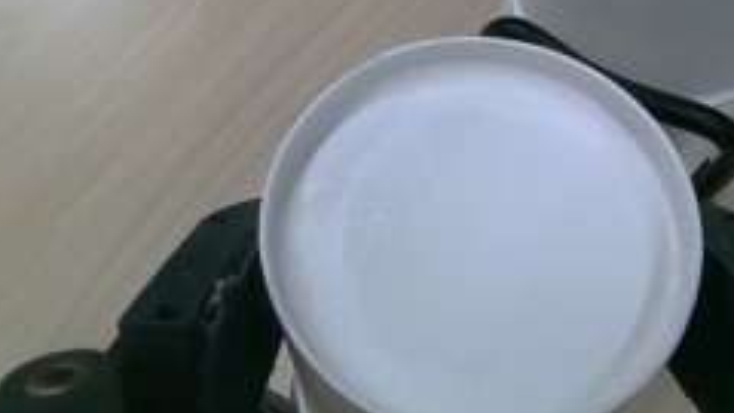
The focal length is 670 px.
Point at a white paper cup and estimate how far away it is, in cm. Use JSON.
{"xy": [481, 224], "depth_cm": 8.2}
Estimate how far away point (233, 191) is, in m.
0.28
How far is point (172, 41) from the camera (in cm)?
31.2
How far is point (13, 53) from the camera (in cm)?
31.2
